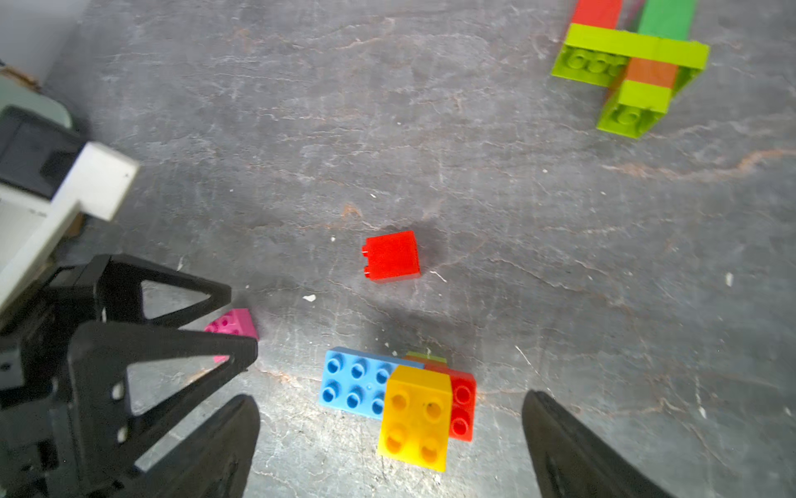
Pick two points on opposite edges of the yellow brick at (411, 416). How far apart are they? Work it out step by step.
Actual span ≈ 3.1 cm
Edge pixels: (383, 413), (449, 422)
Apparent span = sqrt((449 - 383)^2 + (422 - 413)^2) = 67 px
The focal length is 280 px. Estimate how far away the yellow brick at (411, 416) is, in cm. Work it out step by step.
Depth = focal length * actual span / apparent span = 280 * 3.1 / 67 = 13.0 cm
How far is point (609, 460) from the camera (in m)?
0.064
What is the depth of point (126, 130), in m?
0.330
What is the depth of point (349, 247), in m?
0.255
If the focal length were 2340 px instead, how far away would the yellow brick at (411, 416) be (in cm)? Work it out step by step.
Depth = focal length * actual span / apparent span = 2340 * 3.1 / 67 = 108.3 cm
